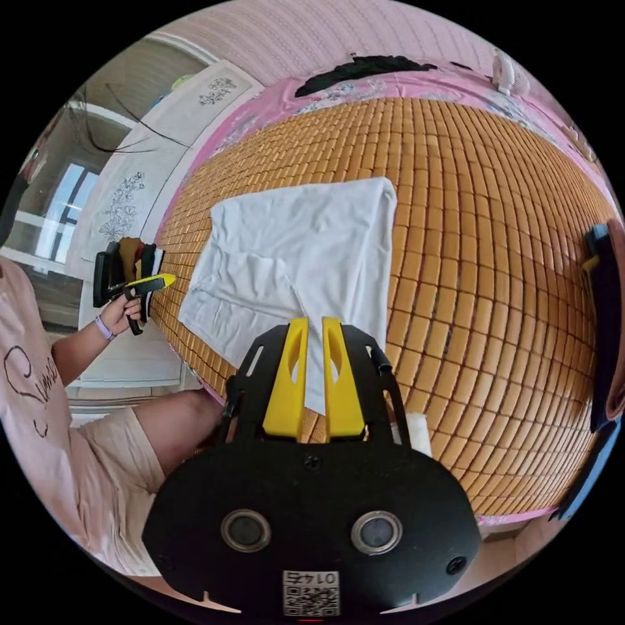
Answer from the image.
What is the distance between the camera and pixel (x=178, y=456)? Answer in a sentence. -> The camera sees pixel (x=178, y=456) at a depth of 335 mm.
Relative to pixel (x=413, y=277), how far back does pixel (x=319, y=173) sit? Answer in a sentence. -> Taking pixel (x=413, y=277) as the reference, pixel (x=319, y=173) is farther away by 97 mm.
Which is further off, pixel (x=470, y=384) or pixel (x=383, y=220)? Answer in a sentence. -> When pixel (x=470, y=384) and pixel (x=383, y=220) are compared by camera distance, the farther is pixel (x=383, y=220).
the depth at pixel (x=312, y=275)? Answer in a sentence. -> In camera coordinates, pixel (x=312, y=275) has a depth of 287 mm.
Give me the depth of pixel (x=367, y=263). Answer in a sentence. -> Pixel (x=367, y=263) sits 254 mm from the camera.
